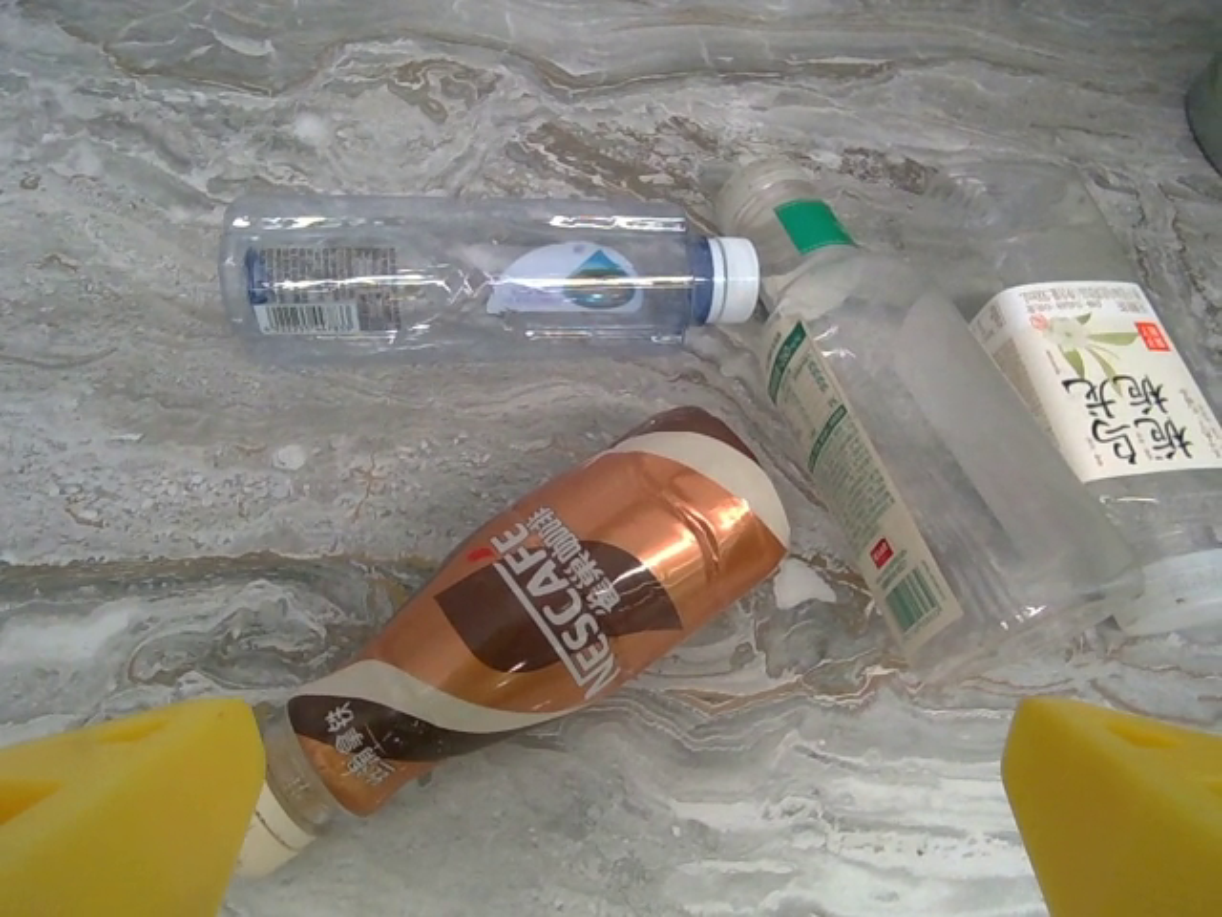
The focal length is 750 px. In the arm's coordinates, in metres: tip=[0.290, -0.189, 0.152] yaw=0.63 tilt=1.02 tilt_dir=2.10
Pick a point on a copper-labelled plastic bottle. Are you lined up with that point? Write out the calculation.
Copper-labelled plastic bottle: at (573, 612)
Spot straight below the gripper: (552, 847)
Error right in the image ≈ -0.001 m
Error up in the image ≈ 0.046 m
Image right, in the arm's axes = (cos(yaw), sin(yaw)) = (cos(0.63), sin(0.63)) = (0.808, 0.589)
Image up, in the arm's axes = (-sin(yaw), cos(yaw)) = (-0.589, 0.808)
Move = error right · image right + error up · image up = -0.001 · (0.808, 0.589) + 0.046 · (-0.589, 0.808) = (-0.028, 0.037) m
Goal = tip + move = (0.290, -0.189) + (-0.028, 0.037) = (0.262, -0.152) m
Length of the move = √((-0.028)² + 0.037²) = 0.046 m
Lined up (within 0.02 m)? 0.046 ≥ 0.02, so no
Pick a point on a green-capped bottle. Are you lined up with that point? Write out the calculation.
Green-capped bottle: at (850, 459)
Spot straight below the gripper: (552, 847)
Error right in the image ≈ 0.084 m
Error up in the image ≈ 0.106 m
Image right, in the arm's axes = (cos(yaw), sin(yaw)) = (cos(0.63), sin(0.63)) = (0.808, 0.589)
Image up, in the arm's axes = (-sin(yaw), cos(yaw)) = (-0.589, 0.808)
Move = error right · image right + error up · image up = 0.084 · (0.808, 0.589) + 0.106 · (-0.589, 0.808) = (0.005, 0.135) m
Goal = tip + move = (0.290, -0.189) + (0.005, 0.135) = (0.295, -0.054) m
Length of the move = √(0.005² + 0.135²) = 0.135 m
Lined up (within 0.02 m)? 0.135 ≥ 0.02, so no
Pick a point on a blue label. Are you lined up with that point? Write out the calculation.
Blue label: at (573, 279)
Spot straight below the gripper: (552, 847)
Error right in the image ≈ -0.005 m (as if seen from straight overhead; perspective puts the point's pixel right of the landing spot)
Error up in the image ≈ 0.168 m
Image right, in the arm's axes = (cos(yaw), sin(yaw)) = (cos(0.63), sin(0.63)) = (0.808, 0.589)
Image up, in the arm's axes = (-sin(yaw), cos(yaw)) = (-0.589, 0.808)
Move = error right · image right + error up · image up = -0.005 · (0.808, 0.589) + 0.168 · (-0.589, 0.808) = (-0.103, 0.133) m
Goal = tip + move = (0.290, -0.189) + (-0.103, 0.133) = (0.187, -0.056) m
Length of the move = √((-0.103)² + 0.133²) = 0.168 m
Lined up (within 0.02 m)? 0.168 ≥ 0.02, so no
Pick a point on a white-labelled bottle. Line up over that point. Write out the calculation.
White-labelled bottle: at (1098, 383)
Spot straight below the gripper: (552, 847)
Error right in the image ≈ 0.178 m
Error up in the image ≈ 0.140 m
Image right, in the arm's axes = (cos(yaw), sin(yaw)) = (cos(0.63), sin(0.63)) = (0.808, 0.589)
Image up, in the arm's axes = (-sin(yaw), cos(yaw)) = (-0.589, 0.808)
Move = error right · image right + error up · image up = 0.178 · (0.808, 0.589) + 0.140 · (-0.589, 0.808) = (0.061, 0.218) m
Goal = tip + move = (0.290, -0.189) + (0.061, 0.218) = (0.351, 0.029) m
Length of the move = √(0.061² + 0.218²) = 0.226 m
Lined up to begin with (within 0.02 m)? 0.226 ≥ 0.02, so no
